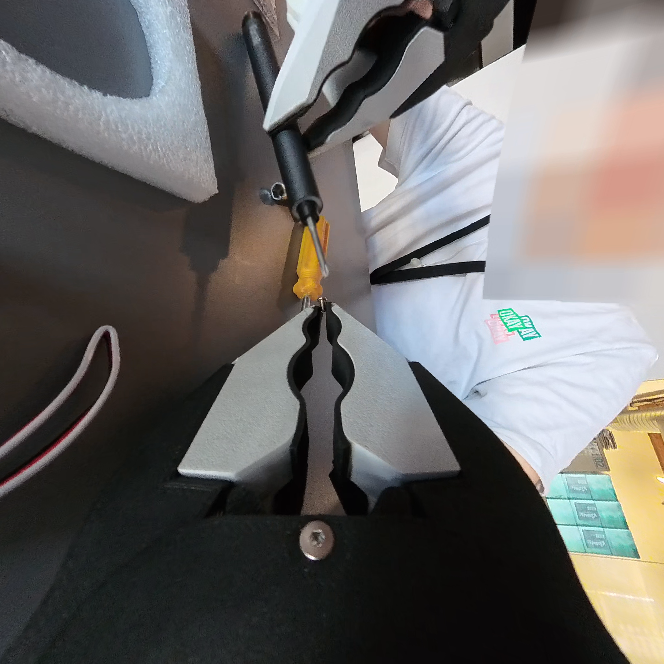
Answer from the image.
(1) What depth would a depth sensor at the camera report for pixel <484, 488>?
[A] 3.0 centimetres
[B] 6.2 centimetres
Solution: B
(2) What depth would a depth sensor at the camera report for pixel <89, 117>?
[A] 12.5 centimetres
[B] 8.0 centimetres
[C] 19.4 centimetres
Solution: B
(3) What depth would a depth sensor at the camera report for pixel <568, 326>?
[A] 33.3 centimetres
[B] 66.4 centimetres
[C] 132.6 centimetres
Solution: A
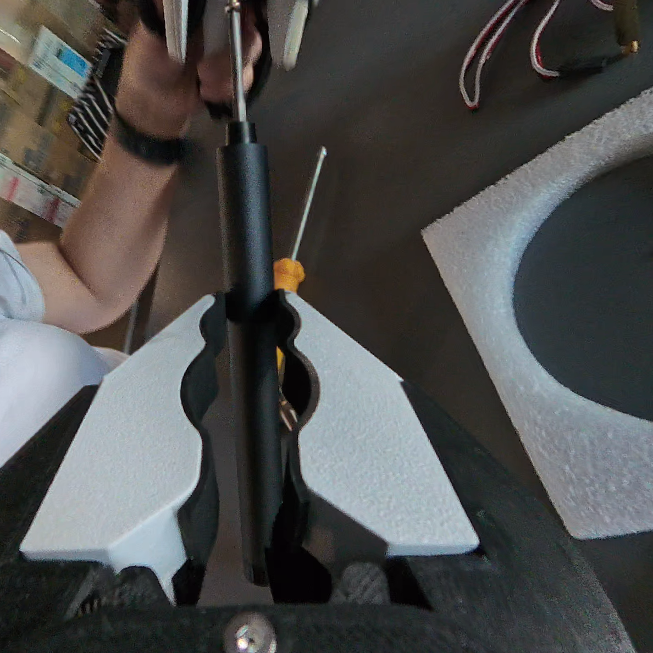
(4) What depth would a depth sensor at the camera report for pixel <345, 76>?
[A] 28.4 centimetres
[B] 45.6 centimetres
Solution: A
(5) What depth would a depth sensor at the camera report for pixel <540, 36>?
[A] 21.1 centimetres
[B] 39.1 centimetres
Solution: A
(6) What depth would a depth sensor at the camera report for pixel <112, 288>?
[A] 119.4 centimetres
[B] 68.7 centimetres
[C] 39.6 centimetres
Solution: C
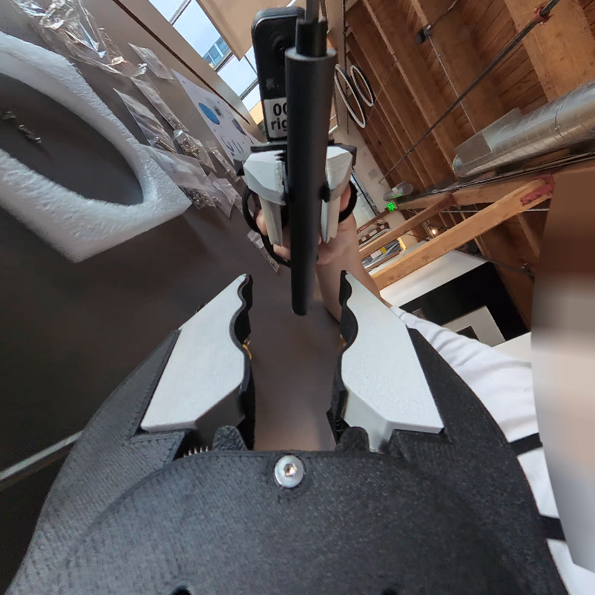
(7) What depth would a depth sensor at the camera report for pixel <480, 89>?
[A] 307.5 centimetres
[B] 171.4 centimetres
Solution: A
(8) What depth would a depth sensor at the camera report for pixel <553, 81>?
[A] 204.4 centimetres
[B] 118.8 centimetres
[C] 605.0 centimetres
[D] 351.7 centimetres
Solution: A
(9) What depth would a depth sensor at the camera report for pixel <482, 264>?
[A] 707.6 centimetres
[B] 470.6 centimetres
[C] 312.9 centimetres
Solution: B
